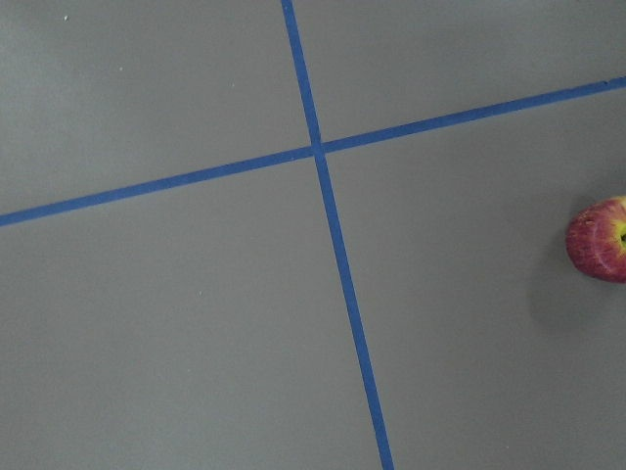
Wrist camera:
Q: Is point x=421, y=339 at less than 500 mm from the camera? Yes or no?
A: yes
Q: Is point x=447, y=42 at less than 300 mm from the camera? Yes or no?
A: no
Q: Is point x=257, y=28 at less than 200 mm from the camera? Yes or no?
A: no
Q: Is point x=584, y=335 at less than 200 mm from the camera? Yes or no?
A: no
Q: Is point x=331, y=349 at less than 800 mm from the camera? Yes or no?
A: yes
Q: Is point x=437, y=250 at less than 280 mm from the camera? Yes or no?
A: no
